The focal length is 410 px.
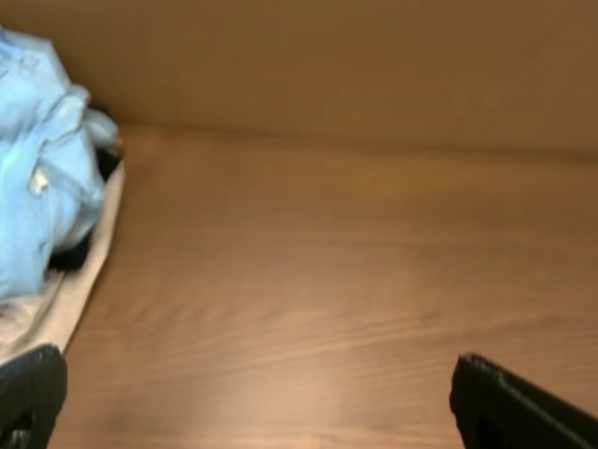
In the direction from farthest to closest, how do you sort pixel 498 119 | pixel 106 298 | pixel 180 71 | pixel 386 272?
1. pixel 498 119
2. pixel 386 272
3. pixel 180 71
4. pixel 106 298

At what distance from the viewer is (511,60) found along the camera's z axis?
0.481m

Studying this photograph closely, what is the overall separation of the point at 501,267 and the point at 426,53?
11.30 inches

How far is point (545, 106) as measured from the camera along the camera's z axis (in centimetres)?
56.2

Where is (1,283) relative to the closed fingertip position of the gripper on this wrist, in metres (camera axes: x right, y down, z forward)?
(-0.211, 0.010, 0.186)

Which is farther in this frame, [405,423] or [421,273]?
[421,273]

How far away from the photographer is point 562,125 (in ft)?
1.978

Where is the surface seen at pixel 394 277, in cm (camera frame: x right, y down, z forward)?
(11.5, 6.5, 50.7)

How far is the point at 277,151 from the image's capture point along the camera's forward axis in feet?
1.869

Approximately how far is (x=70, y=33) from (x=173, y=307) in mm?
310

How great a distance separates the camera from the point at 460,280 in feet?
1.722

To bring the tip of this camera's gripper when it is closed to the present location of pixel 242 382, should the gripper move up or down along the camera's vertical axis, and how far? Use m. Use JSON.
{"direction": "down", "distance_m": 0.126}

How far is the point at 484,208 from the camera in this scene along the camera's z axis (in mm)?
593

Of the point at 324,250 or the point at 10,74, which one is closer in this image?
the point at 10,74

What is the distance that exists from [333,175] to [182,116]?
219 mm

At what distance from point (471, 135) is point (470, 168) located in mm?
50

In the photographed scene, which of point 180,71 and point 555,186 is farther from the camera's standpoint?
point 555,186

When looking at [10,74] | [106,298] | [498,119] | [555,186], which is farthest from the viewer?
[555,186]

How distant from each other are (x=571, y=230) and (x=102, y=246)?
0.621 meters

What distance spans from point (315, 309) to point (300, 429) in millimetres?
125

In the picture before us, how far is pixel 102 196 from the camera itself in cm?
32.5

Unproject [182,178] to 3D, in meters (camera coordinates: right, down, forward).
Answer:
(-0.151, -0.059, 0.514)

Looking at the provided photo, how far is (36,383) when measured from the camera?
79 millimetres

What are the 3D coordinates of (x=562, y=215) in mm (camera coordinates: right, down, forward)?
(380, -13, 619)

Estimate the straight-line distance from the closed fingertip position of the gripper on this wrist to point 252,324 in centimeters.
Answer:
35.4

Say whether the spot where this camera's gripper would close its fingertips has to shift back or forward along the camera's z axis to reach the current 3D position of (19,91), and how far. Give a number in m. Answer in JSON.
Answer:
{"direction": "forward", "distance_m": 0.195}

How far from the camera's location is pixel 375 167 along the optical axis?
1.941 ft
